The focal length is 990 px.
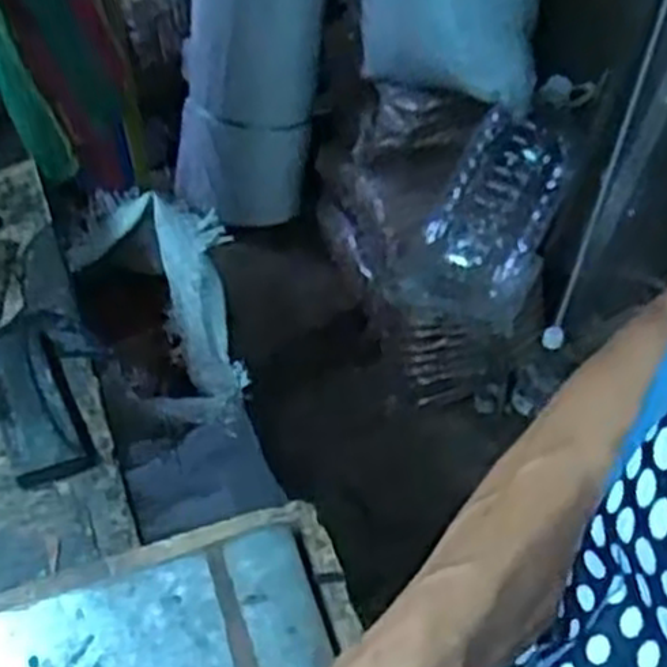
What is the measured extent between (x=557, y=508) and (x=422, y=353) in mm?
1414

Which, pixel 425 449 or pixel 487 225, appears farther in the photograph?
pixel 425 449

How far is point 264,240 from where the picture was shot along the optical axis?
2.262m

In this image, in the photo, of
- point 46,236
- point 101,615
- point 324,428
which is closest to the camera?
point 101,615

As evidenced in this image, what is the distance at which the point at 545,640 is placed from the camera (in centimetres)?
37.4

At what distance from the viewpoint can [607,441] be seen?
1.262 ft

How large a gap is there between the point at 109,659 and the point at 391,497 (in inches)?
57.32

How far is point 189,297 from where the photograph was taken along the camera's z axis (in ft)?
3.605

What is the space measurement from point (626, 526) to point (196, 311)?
2.725 feet

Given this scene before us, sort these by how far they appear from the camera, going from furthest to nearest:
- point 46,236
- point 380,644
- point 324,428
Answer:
1. point 324,428
2. point 46,236
3. point 380,644

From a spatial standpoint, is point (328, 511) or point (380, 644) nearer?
point (380, 644)

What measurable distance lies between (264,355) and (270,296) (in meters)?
0.145

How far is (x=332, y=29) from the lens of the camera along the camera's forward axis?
6.401 feet

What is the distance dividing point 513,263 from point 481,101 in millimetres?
313

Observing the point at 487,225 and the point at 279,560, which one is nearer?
the point at 279,560

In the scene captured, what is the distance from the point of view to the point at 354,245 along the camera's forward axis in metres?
2.107

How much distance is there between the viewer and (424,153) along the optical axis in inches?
75.85

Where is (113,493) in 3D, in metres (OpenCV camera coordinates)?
(-0.150, 0.109, 0.661)

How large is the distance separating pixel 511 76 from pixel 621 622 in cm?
161.7

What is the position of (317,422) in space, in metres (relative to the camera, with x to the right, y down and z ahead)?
(-0.032, 0.177, 1.952)

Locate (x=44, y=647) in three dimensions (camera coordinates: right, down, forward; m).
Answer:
(-0.164, 0.178, 0.540)

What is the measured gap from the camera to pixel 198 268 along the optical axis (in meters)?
1.091

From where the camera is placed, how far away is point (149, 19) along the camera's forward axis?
2523 mm
